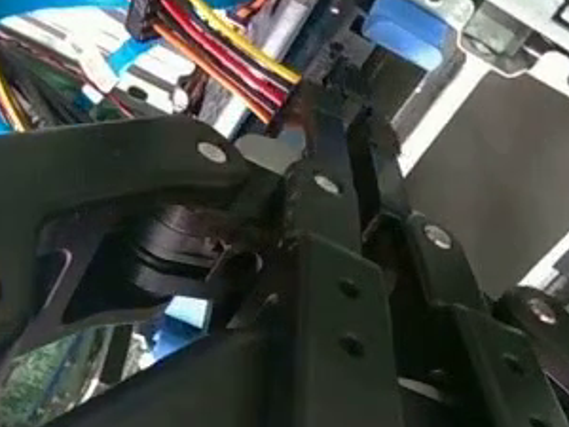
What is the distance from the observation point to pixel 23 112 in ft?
0.882

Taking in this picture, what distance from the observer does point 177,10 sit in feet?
0.521

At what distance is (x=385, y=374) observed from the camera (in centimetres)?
8.4

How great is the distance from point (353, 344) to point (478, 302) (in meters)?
0.039

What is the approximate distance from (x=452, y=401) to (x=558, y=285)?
0.289ft

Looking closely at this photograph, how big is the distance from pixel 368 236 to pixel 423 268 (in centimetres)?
1.7

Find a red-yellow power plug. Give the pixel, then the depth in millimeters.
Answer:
(201, 14), 159 millimeters

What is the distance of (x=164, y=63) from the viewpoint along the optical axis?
12.62 inches

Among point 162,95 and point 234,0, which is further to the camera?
point 162,95

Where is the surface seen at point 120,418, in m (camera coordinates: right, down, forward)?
(-0.016, 0.020, 0.073)

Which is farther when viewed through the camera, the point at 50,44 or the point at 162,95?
the point at 162,95

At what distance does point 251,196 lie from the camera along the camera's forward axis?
0.393 feet

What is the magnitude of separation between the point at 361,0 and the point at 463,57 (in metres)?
0.026

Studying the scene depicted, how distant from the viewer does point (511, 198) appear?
0.221 meters

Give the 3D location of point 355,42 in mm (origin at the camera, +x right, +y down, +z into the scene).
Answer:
(15, -36, 159)

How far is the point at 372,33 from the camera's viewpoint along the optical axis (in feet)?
0.487

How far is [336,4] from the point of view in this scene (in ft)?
0.522

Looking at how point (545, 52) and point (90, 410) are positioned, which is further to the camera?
point (545, 52)
